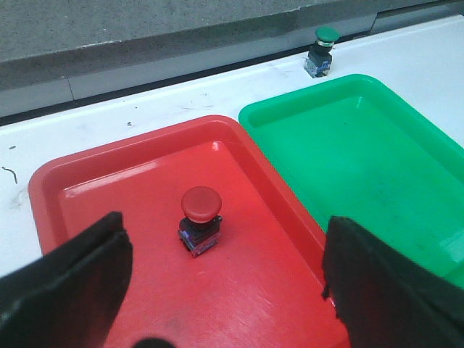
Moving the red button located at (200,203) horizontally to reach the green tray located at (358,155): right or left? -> Right.
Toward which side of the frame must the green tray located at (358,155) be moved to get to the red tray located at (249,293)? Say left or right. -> Left.
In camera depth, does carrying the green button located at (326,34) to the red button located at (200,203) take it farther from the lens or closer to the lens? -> Closer.
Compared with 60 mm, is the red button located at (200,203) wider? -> No.
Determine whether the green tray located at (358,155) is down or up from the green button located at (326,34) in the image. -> Down.
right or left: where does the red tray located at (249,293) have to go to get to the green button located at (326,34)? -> Right.
